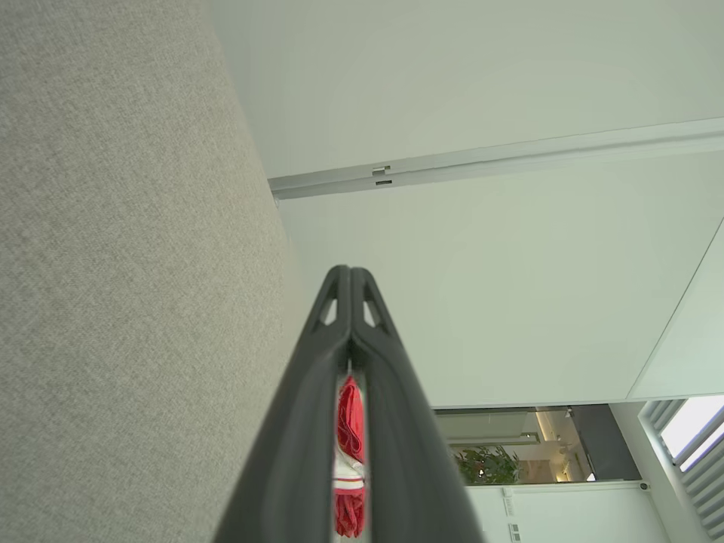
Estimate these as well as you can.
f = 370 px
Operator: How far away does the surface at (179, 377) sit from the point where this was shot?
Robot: 22.3 cm
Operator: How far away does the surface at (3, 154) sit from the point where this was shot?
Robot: 12.6 cm
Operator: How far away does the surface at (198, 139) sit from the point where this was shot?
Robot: 26.0 cm
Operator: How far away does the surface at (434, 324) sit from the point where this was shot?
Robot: 107.0 cm
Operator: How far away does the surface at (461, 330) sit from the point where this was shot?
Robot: 108.7 cm
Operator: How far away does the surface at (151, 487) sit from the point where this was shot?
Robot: 19.7 cm
